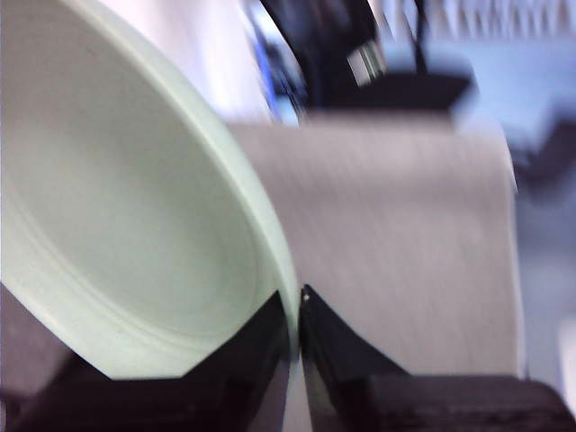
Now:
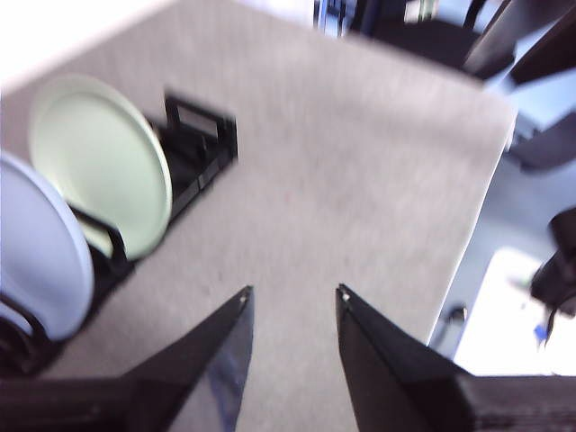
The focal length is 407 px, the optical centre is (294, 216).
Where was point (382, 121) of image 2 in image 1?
[362, 197]
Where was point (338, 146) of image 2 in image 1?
[321, 241]
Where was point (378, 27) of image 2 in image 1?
[333, 98]
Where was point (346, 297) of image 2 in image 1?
on the gripper
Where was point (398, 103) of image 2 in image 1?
[374, 171]
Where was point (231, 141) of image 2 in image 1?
hidden
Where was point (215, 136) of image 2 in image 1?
hidden
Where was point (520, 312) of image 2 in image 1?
out of view
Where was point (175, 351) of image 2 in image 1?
on the gripper
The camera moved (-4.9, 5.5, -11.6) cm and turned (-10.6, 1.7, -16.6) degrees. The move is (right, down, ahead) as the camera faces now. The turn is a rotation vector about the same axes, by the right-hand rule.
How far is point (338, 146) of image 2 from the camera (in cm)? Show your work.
In image 1: (321, 241)
Lens distortion: small
With the camera's turn undone = (321, 241) rotated by (10.6, -1.7, 16.6) degrees = (312, 171)
Parallax in x = 312 - 338 = -26 px
Pixels from centre = 312 - 294 = 18 px
Depth = (focal length * move right - pixels from centre * move ahead) / parallax = (407 * (-4.9) - 18 * (-11.6)) / (-26) = (-1994.3 - (-208.8)) / (-26) = -1785.5 / (-26) = 68.7 cm
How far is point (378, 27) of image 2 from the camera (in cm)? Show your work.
In image 1: (333, 98)
Lens distortion: small
With the camera's turn undone = (333, 98) rotated by (10.6, -1.7, 16.6) degrees = (369, 28)
Parallax in x = 369 - 378 = -9 px, too small to triangulate
Depth by eye: about 151.1 cm
